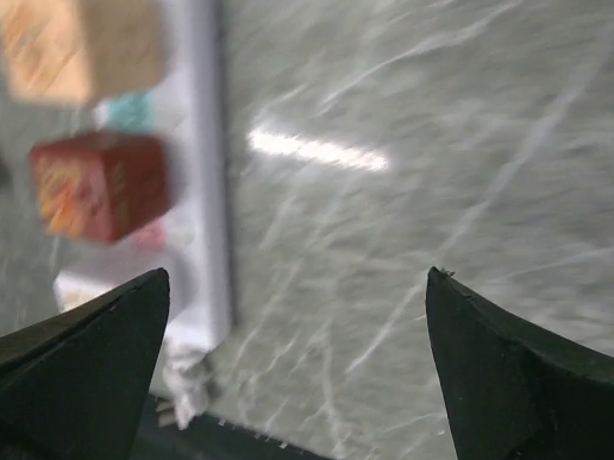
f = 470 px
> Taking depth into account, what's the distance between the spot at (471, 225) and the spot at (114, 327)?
227 mm.
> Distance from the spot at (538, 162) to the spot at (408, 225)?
84 mm.
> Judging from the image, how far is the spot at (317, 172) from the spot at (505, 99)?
120 mm.
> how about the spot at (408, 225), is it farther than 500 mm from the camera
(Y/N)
N.
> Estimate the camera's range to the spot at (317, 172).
305 mm.
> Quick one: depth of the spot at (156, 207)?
301 mm.
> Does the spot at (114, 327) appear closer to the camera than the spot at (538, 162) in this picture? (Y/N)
Y.
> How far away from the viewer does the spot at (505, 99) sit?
247 mm.
